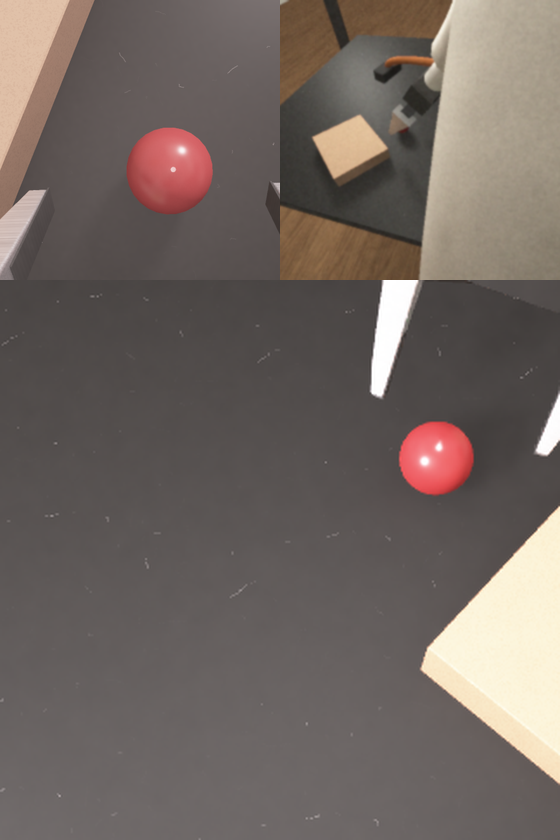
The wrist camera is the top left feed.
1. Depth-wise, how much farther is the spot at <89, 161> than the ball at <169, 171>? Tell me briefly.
The spot at <89, 161> is farther by 4.4 cm.
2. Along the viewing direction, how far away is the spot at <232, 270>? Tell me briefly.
Roughly 17.0 cm from the viewpoint.
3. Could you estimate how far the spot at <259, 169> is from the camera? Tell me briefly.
17.6 cm or so.
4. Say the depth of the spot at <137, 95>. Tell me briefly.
Looks like 18.2 cm.
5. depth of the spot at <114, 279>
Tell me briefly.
Roughly 17.0 cm from the viewpoint.
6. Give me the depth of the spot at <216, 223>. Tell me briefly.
Approximately 17.3 cm.
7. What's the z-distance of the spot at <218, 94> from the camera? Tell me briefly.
Somewhere near 18.1 cm.
